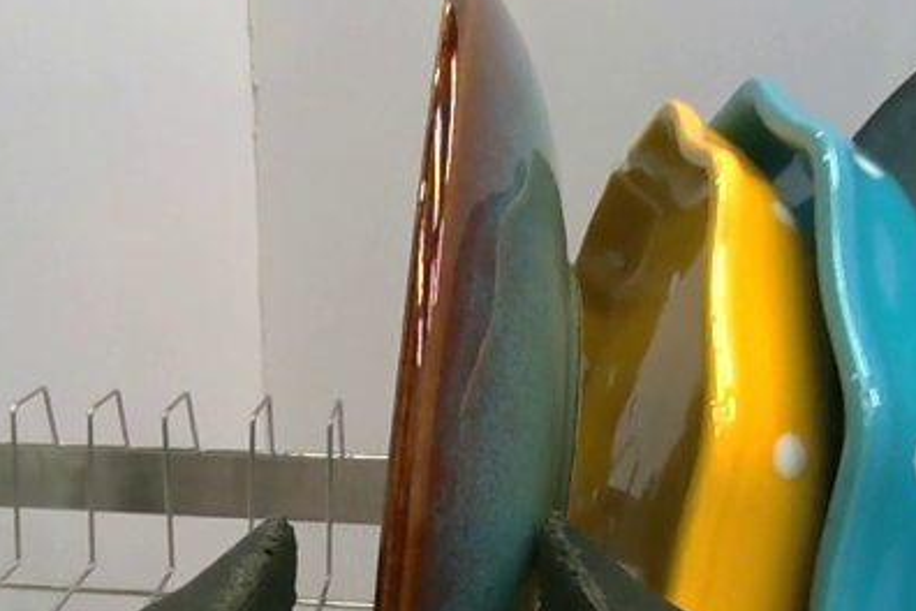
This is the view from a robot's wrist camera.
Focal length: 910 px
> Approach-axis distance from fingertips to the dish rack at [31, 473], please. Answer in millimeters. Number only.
130
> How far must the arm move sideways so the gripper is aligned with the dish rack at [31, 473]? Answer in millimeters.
153 to the left
